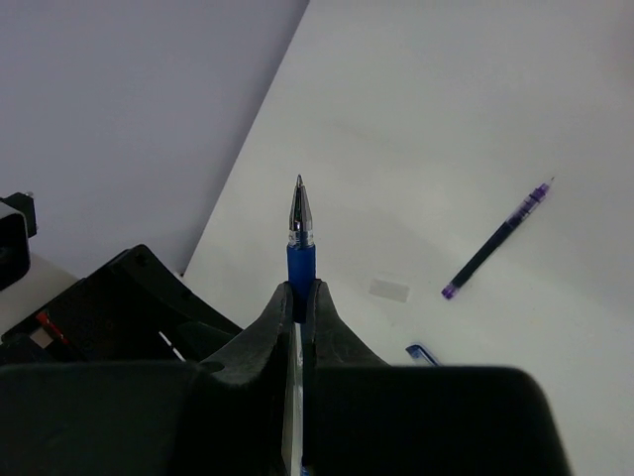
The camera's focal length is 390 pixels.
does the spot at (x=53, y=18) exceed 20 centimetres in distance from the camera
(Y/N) Y.
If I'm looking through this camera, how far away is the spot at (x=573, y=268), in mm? Around 266 millimetres.
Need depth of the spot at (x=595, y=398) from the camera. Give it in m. Around 0.239 metres.
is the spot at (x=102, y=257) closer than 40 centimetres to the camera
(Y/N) N.
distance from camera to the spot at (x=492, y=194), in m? Around 0.320 metres.
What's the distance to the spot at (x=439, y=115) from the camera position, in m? Around 0.380 metres.
